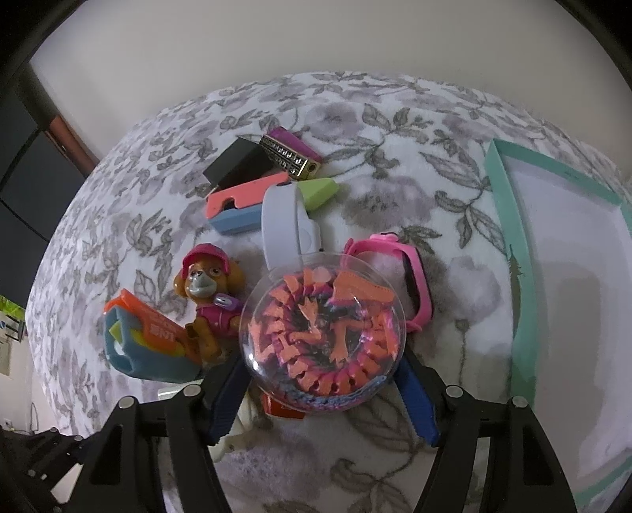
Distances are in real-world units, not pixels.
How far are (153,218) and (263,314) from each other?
0.717 feet

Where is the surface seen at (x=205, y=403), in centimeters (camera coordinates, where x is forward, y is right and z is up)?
(6.5, -3.7, -4.0)

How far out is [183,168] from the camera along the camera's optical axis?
248mm

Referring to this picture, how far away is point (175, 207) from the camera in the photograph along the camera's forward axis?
0.714 ft

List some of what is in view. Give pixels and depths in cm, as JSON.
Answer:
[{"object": "blue-orange foam puzzle", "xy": [146, 343], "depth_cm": 10.1}]

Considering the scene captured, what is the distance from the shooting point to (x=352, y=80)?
0.276 metres

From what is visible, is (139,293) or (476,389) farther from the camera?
(139,293)

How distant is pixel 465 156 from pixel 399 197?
9.6 centimetres

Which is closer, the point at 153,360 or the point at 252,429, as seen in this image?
the point at 153,360

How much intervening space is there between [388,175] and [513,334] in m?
0.152

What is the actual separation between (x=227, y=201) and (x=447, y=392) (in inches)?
7.37

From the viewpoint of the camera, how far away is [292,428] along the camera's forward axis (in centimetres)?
11.9

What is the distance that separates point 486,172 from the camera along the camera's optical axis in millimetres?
167

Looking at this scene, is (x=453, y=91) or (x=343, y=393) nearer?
(x=343, y=393)

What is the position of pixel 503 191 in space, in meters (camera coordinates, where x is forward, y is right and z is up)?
(0.135, 0.136, 0.064)

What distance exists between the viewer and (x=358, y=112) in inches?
8.54

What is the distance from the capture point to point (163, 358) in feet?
0.358

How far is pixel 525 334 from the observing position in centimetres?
9.6
